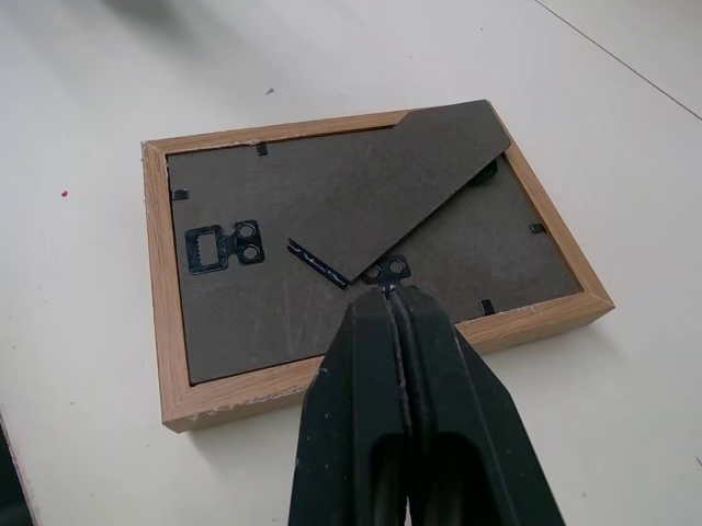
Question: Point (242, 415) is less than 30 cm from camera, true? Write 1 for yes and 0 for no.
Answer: 1

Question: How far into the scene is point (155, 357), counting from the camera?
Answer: 15.8 cm from the camera.

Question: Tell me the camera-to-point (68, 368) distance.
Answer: Roughly 15.7 cm from the viewpoint.

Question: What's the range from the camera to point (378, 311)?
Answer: 8.0 cm from the camera.

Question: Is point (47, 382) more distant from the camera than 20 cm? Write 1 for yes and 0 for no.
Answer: 0

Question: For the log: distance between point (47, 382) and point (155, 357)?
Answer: Looks like 3.9 cm.

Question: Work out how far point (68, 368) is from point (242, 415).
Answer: Just about 6.9 cm.

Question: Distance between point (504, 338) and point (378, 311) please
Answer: Approximately 9.9 cm.

